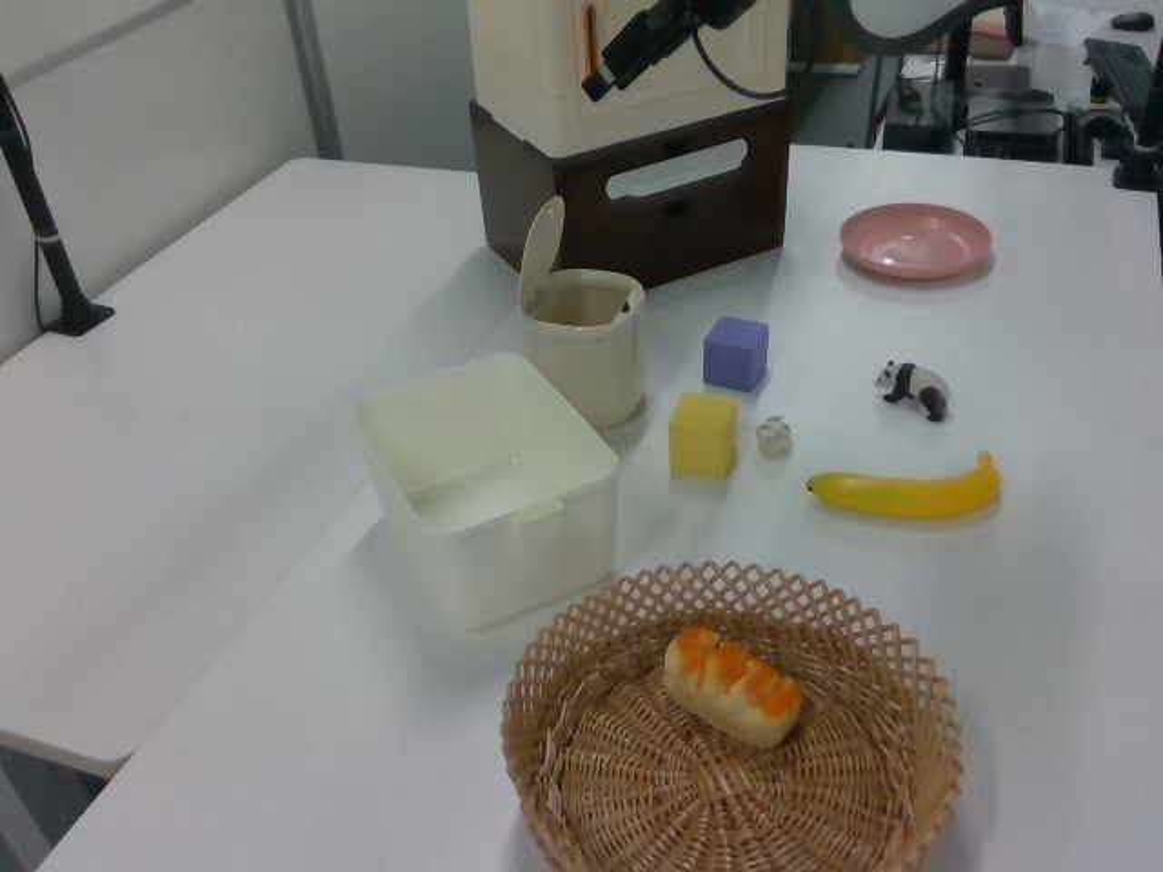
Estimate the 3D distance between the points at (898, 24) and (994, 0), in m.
0.067
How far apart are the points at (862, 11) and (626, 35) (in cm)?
21.6
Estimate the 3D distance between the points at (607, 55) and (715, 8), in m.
0.099
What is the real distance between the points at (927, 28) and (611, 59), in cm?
27.7
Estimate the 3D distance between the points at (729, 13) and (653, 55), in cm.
7.6
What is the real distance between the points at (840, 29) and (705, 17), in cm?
14.1
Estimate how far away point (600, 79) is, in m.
0.993
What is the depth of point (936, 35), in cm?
81.1
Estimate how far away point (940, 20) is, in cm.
79.8
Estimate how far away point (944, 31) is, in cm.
80.9
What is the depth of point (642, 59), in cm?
97.5
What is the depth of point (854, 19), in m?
0.810
